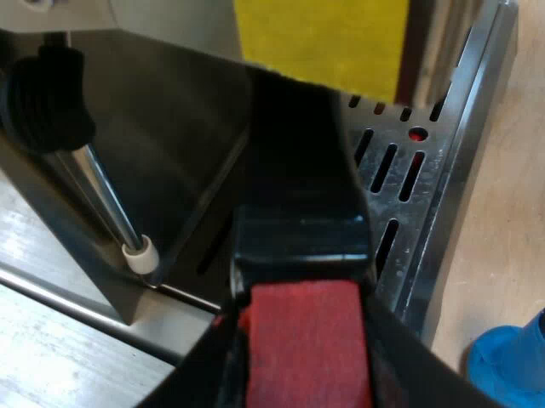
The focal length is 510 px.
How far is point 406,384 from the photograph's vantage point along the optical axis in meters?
0.077

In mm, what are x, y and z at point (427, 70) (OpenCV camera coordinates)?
(21, -20, 72)

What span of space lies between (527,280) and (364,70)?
27.1 cm

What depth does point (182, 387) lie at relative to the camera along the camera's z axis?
0.079m

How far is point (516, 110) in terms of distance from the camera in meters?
0.383

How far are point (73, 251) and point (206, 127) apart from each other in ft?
0.304

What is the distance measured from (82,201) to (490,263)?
9.30 inches

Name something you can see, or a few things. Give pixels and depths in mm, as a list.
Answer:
- blue tamper [511,365]: 250 mm
- yellow strip [324,38]: 76 mm
- black knob [43,98]: 138 mm
- espresso machine [170,127]: 224 mm
- slotted drip tray [400,170]: 285 mm

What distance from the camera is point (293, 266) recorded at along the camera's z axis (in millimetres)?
90

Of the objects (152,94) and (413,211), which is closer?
(152,94)

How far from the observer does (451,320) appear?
0.293m

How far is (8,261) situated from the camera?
26.4 centimetres

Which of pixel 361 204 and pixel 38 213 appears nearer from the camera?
pixel 361 204

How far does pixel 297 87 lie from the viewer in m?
0.121

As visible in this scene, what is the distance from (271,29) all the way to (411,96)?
2.3 cm

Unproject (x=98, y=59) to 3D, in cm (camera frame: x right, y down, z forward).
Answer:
(-5.8, -5.1, 16.7)

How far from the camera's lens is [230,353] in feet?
0.301

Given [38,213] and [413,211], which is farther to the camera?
[413,211]
